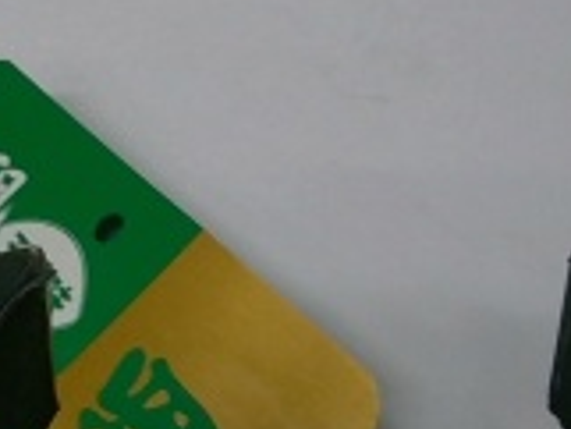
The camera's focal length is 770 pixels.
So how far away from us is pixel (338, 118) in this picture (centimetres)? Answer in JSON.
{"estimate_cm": 19.5}
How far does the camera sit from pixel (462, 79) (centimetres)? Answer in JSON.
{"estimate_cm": 19.4}
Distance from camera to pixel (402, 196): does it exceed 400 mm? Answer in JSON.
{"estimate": false}
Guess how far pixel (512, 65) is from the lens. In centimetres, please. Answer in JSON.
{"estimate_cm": 19.3}
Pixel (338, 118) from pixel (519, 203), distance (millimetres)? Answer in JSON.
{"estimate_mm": 52}
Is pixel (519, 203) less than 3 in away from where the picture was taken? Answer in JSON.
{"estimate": false}
